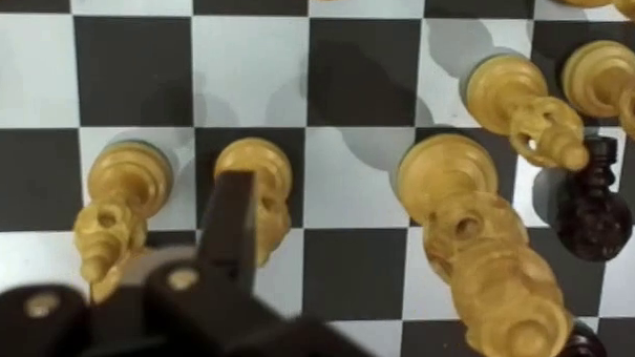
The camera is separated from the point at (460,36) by 26.4 centimeters.
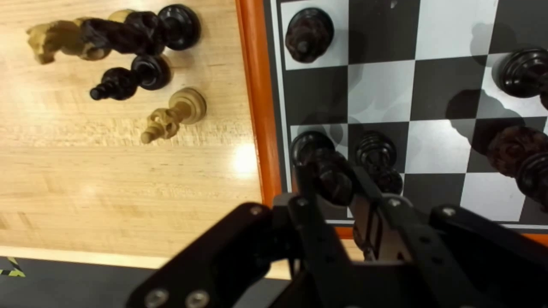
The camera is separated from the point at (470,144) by 20.7 centimeters.
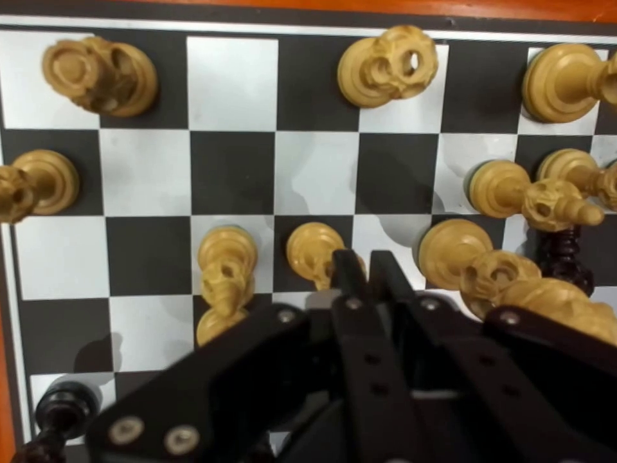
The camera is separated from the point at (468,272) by 19.6 centimeters.
